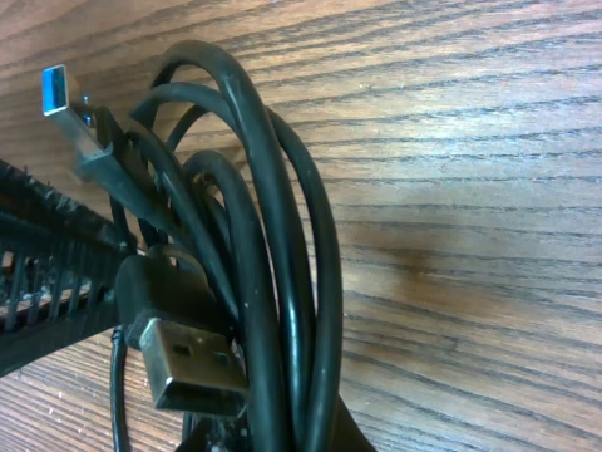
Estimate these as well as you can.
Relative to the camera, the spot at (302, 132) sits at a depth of 6.1 inches.
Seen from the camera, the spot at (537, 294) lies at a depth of 5.0 inches.
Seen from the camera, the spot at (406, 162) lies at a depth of 5.6 inches.
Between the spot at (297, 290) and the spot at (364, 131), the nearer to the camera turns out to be the spot at (297, 290).
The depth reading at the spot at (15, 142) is 8.3 inches.
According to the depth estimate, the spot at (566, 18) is 5.0 inches from the camera.
